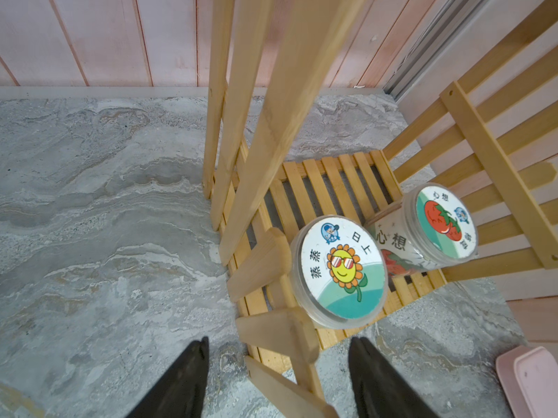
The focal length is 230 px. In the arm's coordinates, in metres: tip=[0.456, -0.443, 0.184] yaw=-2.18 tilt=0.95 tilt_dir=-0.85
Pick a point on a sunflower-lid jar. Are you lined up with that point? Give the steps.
Sunflower-lid jar: pixel (339, 268)
Where the gripper would land if lowered vertically: (228, 337)
Error right in the picture: about 0.066 m
Error up in the picture: about 0.046 m
Picture right, in the arm's axes = (cos(yaw), sin(yaw)) = (cos(-2.18), sin(-2.18)) = (-0.572, -0.820)
Picture up, in the arm's axes = (-sin(yaw), cos(yaw)) = (0.820, -0.572)
Move = error right * picture right + error up * picture up = 0.066 * (-0.572, -0.820) + 0.046 * (0.820, -0.572) = (0.000, -0.080) m
New position = tip + move = (0.456, -0.443) + (0.000, -0.080) = (0.456, -0.523) m
Distance to move = sqrt(0.000^2 + (-0.080)^2) = 0.080 m
Lined up (within 0.02 m)? 0.080 >= 0.02, so no
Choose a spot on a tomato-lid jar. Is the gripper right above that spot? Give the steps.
Tomato-lid jar: pixel (444, 224)
Where the gripper would land if lowered vertically: (228, 337)
Error right in the picture: about 0.189 m
Error up in the picture: about 0.096 m
Picture right, in the arm's axes = (cos(yaw), sin(yaw)) = (cos(-2.18), sin(-2.18)) = (-0.572, -0.820)
Picture up, in the arm's axes = (-sin(yaw), cos(yaw)) = (0.820, -0.572)
Move = error right * picture right + error up * picture up = 0.189 * (-0.572, -0.820) + 0.096 * (0.820, -0.572) = (-0.029, -0.210) m
New position = tip + move = (0.456, -0.443) + (-0.029, -0.210) = (0.427, -0.653) m
Distance to move = sqrt((-0.029)^2 + (-0.210)^2) = 0.212 m
Lined up (within 0.02 m)? 0.212 >= 0.02, so no
